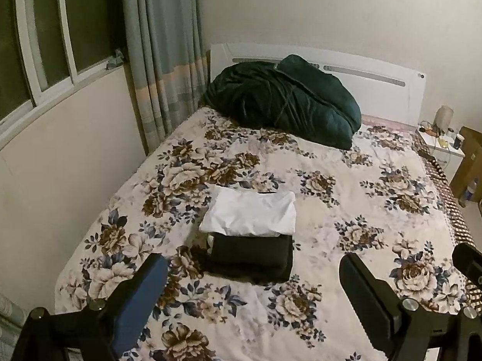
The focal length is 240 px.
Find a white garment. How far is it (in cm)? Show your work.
Position in the image: (235, 213)
Opposite edges: (208, 209), (295, 215)
Size in pixels = √((295 - 208)² + (215 - 209)²) = 87 px
Physical size ≈ 29.7 cm
Depth = focal length × physical size / size in pixels = 240 × 29.7 / 87 = 81.9 cm
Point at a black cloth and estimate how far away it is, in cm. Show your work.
Position in the image: (261, 260)
Opposite edges: (206, 257), (292, 259)
Size in pixels = √((292 - 206)² + (259 - 257)²) = 86 px
Physical size ≈ 26.4 cm
Depth = focal length × physical size / size in pixels = 240 × 26.4 / 86 = 73.7 cm
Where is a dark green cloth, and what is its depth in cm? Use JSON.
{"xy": [289, 96], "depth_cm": 138.1}
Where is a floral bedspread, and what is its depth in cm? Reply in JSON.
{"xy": [289, 349], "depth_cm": 52.2}
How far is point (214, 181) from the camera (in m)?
1.028
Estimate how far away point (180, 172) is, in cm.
110.2
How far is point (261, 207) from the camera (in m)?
0.819
